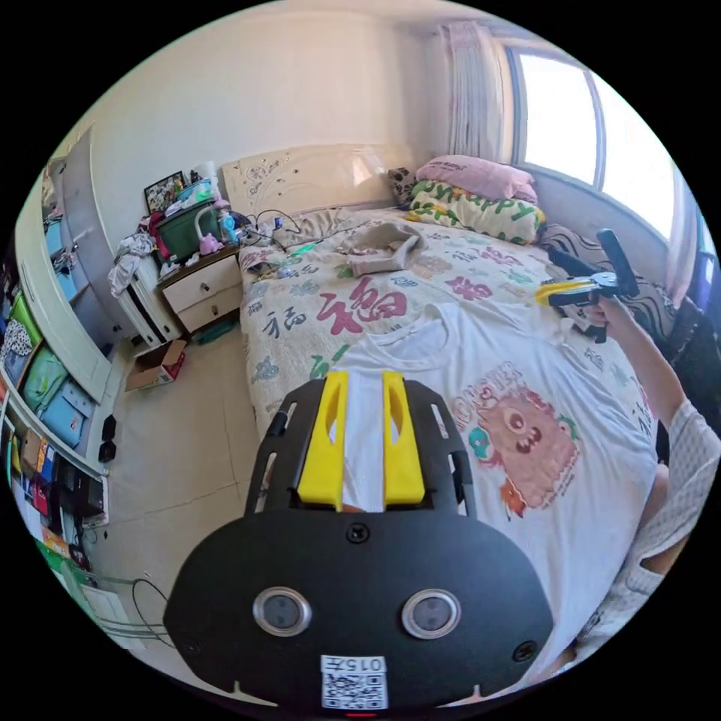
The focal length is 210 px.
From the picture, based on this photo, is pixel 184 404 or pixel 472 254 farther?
pixel 184 404

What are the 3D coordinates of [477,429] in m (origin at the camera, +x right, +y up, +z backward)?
(0.170, -0.092, -0.282)

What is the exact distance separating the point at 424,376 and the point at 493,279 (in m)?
0.494

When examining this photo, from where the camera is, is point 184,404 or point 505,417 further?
point 184,404

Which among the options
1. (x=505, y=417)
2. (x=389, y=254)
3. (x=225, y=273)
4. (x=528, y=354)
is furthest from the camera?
(x=225, y=273)

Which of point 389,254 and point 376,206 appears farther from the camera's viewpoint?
point 376,206

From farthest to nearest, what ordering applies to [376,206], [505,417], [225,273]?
[376,206], [225,273], [505,417]

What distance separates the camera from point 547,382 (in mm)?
317

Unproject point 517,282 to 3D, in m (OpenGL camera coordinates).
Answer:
(0.516, 0.284, -0.560)

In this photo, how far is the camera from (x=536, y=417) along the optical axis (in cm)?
27.7

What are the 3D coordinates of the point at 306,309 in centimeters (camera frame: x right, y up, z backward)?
(-15.1, 15.2, -53.1)

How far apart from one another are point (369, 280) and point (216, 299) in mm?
1092

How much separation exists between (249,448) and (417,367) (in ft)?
2.496

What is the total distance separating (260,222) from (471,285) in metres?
1.222

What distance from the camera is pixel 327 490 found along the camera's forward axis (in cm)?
6.1

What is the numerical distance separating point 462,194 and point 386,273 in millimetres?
1134

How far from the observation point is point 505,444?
260mm

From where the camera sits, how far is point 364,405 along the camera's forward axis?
329 mm

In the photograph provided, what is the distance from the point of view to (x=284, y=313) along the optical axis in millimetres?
531

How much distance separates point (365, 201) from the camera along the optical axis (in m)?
1.522

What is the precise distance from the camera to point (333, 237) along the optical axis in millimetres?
946

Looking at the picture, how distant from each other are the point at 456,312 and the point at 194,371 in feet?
4.589

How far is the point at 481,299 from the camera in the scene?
0.502m
